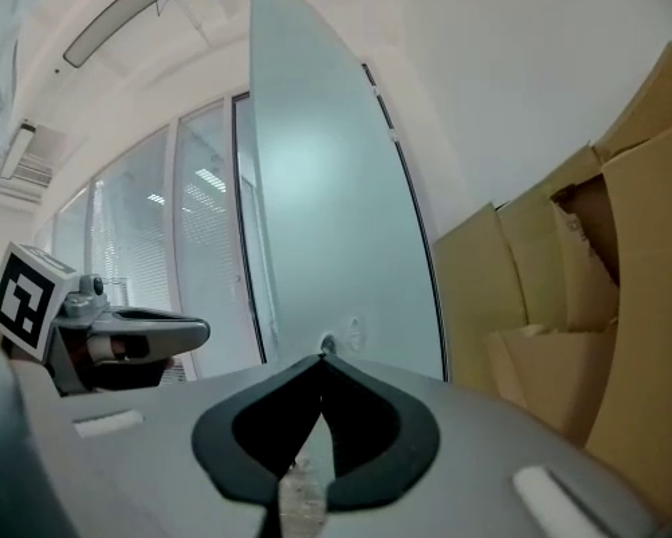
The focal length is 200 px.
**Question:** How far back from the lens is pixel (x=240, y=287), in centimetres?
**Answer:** The z-distance from the camera to pixel (x=240, y=287) is 88.4 cm.

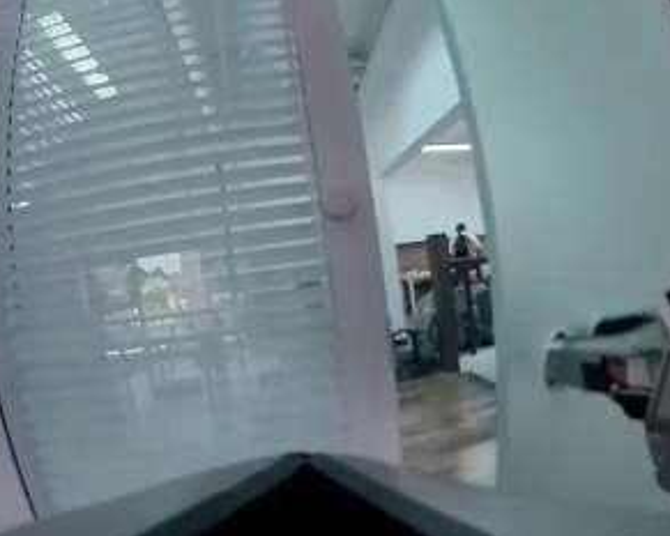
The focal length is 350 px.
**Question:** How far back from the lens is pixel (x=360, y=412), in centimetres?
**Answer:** The z-distance from the camera to pixel (x=360, y=412) is 32.7 cm.

